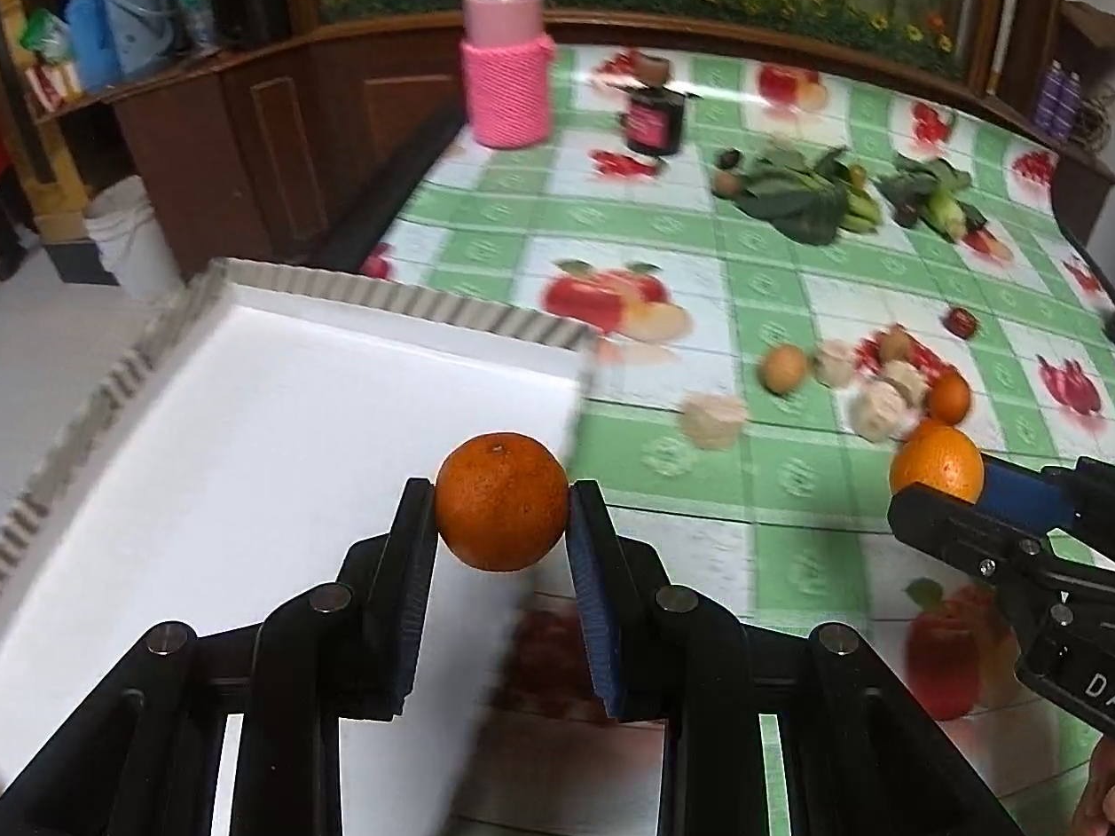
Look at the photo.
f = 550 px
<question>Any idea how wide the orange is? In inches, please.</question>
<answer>1.1 in</answer>
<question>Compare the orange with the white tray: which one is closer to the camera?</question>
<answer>the orange</answer>
